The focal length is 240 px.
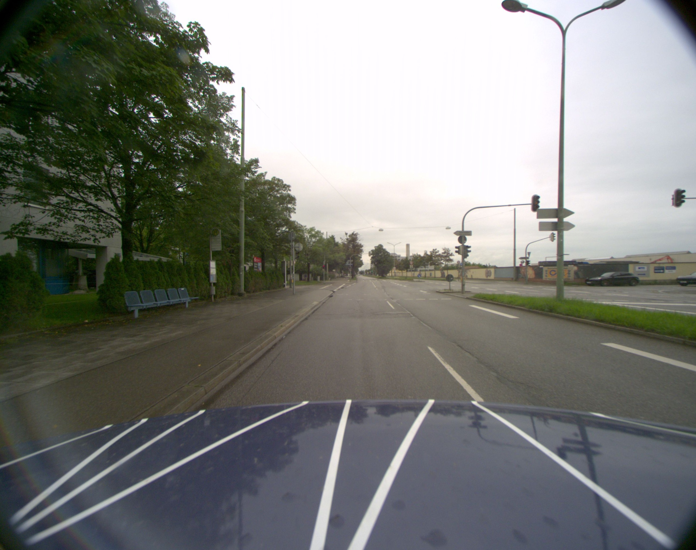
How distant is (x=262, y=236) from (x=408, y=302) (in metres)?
10.4

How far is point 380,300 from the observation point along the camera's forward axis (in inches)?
565

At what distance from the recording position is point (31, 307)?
516cm

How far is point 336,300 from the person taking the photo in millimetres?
15621

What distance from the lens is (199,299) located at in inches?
421

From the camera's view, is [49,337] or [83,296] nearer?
[49,337]

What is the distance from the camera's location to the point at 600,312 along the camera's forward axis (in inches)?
267

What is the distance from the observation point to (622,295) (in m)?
16.4

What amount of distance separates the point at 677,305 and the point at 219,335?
1837cm

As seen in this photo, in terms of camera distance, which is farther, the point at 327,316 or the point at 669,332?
the point at 327,316

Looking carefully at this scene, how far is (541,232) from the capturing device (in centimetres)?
856

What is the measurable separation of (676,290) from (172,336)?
32598 mm

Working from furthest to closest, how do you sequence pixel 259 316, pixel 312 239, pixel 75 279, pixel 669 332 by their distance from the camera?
pixel 312 239 → pixel 75 279 → pixel 259 316 → pixel 669 332

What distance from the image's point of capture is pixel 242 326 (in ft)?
24.4

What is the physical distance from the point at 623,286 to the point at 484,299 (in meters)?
26.3

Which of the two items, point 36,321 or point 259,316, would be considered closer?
point 36,321

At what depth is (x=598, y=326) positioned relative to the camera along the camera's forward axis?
20.3ft

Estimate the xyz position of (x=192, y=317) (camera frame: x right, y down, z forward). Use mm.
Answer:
(-5534, 1394, 8649)

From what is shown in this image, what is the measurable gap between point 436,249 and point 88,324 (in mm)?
60388

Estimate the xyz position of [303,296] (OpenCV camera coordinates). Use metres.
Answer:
(-3.18, 1.33, 16.99)

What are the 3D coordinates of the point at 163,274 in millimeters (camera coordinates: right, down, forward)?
(-6735, -133, 8849)

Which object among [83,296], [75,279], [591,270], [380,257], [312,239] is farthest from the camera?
[380,257]

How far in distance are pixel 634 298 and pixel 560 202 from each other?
10303 millimetres
